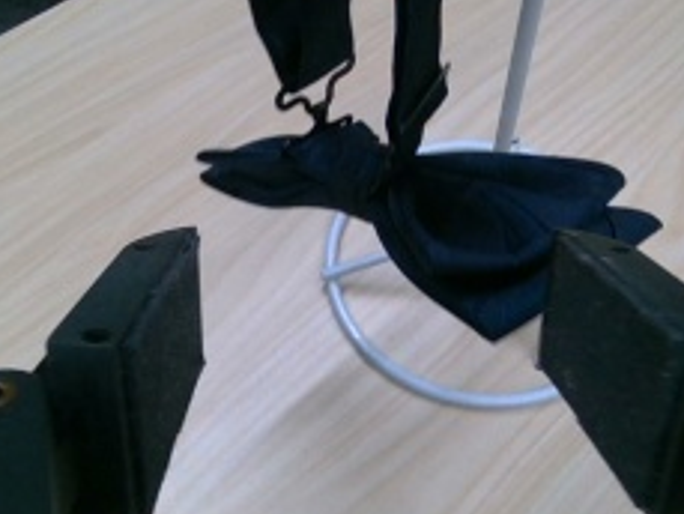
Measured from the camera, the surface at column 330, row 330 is 27.9 cm away.
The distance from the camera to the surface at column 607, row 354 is 9.0 cm.
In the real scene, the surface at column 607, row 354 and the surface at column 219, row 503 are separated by 19.1 cm, point to point.
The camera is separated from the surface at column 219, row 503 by 24.2 cm.
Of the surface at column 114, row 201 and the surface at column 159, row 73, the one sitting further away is the surface at column 159, row 73.
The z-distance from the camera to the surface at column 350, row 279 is 29.1 cm.
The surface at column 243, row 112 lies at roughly 35.2 cm from the camera.
